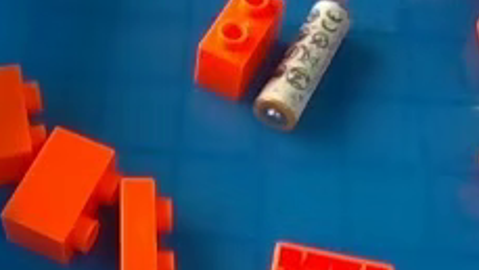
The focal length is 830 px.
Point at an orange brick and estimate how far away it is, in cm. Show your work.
Position in the image: (237, 36)
Endpoints: (212, 25), (266, 56)
Apparent size = √((266 - 212)² + (56 - 25)²) = 62 px
Physical size ≈ 1.9 cm
Distance from the camera = focal length × physical size / apparent size = 830 × 1.9 / 62 = 25.4 cm
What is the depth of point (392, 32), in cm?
26.2
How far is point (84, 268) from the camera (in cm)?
21.0
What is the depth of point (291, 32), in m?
0.260
